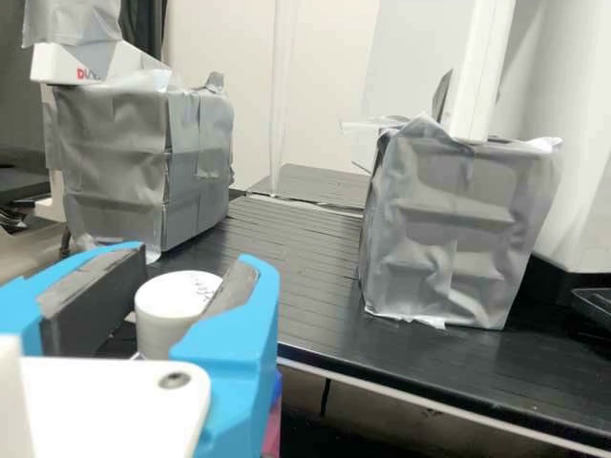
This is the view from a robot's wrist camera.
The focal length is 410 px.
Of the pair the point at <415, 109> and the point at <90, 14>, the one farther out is the point at <415, 109>.
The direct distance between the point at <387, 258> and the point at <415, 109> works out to 17.7 centimetres.
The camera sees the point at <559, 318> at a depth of 28.6 centimetres.
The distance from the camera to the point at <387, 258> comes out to 24.9 centimetres.
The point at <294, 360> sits 21.8 centimetres from the camera.
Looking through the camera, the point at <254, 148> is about 110.2 centimetres away.
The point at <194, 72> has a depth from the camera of 109.2 centimetres.
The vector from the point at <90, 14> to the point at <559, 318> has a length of 37.3 centimetres.
